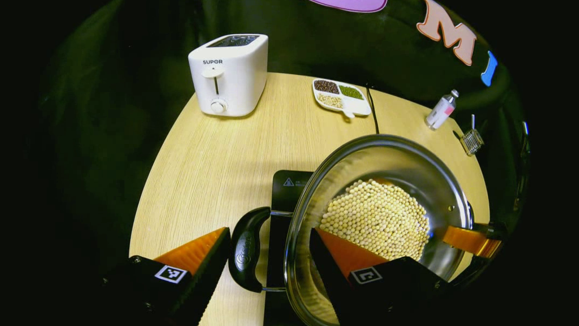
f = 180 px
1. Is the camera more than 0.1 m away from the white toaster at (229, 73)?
yes
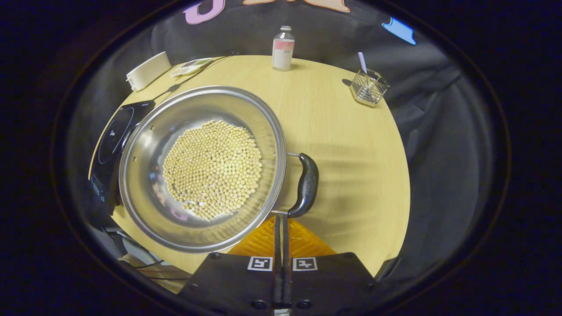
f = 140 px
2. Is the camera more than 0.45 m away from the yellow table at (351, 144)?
no
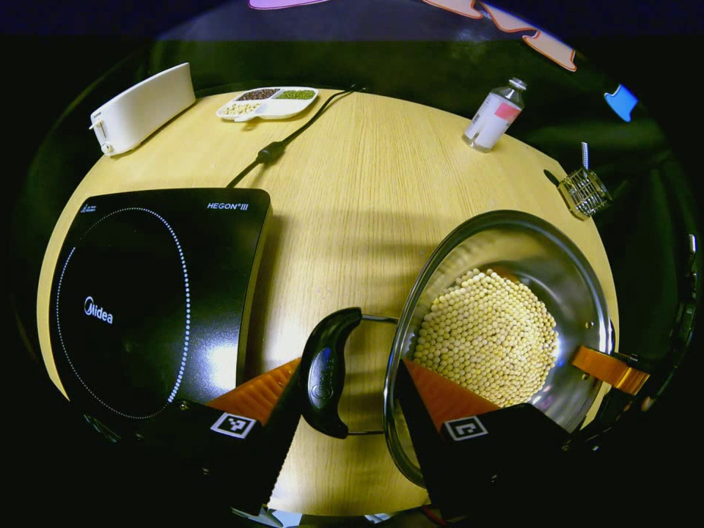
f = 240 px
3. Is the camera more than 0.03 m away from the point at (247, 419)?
yes
